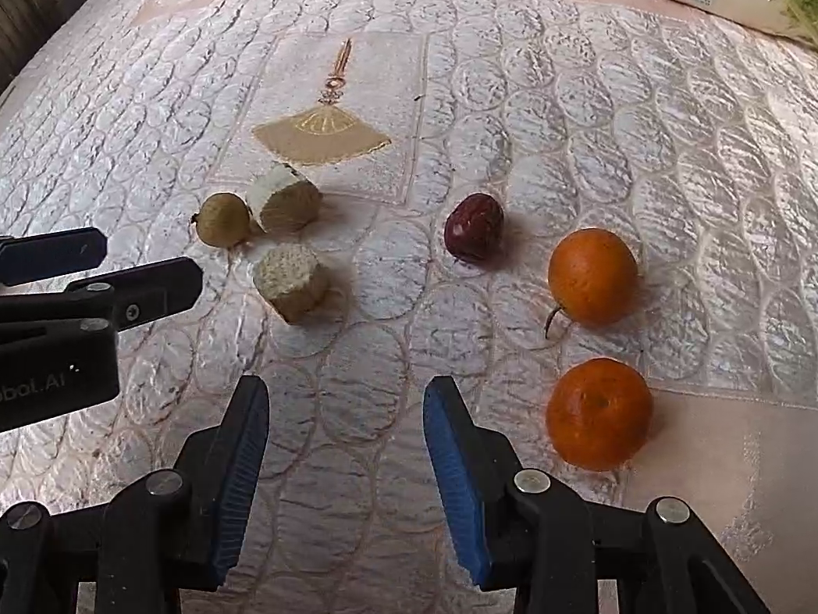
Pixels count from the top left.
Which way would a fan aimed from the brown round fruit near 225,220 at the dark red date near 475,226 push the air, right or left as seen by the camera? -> right
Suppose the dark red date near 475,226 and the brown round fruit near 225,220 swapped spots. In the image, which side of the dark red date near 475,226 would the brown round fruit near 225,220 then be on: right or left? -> right
